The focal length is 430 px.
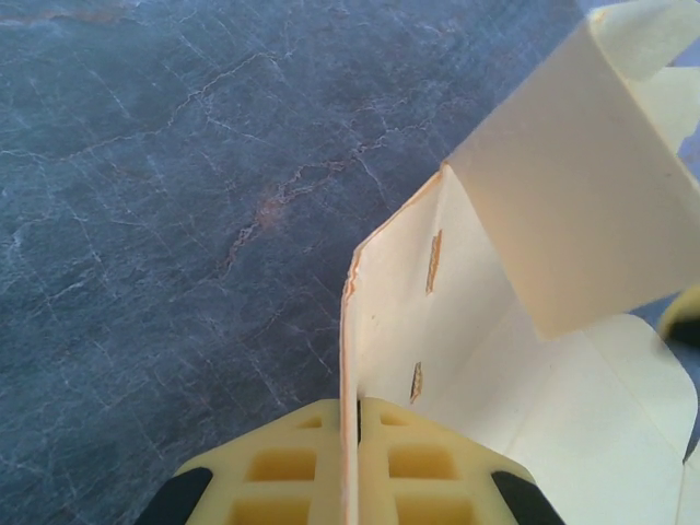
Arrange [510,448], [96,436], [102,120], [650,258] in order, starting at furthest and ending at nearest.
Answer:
[510,448] > [102,120] > [96,436] > [650,258]

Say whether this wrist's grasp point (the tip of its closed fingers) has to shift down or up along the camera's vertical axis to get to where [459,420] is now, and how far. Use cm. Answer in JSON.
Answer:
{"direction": "down", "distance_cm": 2.6}

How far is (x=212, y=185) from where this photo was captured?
6.28 inches

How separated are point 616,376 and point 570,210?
0.635ft

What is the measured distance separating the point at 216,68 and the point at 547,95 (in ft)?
0.50

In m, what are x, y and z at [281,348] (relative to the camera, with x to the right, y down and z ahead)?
(-0.022, 0.029, 0.147)

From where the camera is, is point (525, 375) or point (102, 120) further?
point (525, 375)

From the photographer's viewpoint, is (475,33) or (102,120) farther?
(475,33)

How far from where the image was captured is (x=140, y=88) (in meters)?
0.16

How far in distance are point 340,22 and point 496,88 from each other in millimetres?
137

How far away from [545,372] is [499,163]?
0.15 meters

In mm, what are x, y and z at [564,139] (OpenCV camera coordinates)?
(39, -22, 76)

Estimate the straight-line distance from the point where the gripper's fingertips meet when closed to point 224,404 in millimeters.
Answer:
53

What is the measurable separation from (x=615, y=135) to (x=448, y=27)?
30.0cm

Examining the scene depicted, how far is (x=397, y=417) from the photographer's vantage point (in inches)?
3.19

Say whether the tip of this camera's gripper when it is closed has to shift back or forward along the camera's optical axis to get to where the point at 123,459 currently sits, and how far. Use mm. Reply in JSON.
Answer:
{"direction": "forward", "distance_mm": 18}

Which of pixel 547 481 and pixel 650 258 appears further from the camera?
pixel 547 481

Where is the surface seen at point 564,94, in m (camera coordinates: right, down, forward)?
(0.039, -0.030, 0.075)

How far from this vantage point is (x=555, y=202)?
79 mm

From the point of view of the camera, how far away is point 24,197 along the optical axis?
0.12 m

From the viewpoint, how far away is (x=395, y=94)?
24.7 cm

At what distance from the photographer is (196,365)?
13.1 cm

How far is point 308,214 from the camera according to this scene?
0.583 ft

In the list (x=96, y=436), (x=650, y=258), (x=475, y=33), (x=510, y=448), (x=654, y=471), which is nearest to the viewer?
(x=650, y=258)

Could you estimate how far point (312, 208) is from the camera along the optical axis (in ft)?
0.59

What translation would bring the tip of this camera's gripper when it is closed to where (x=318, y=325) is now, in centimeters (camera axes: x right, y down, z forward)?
(-1.1, -1.2, 6.5)

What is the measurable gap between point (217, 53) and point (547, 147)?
16.1 cm
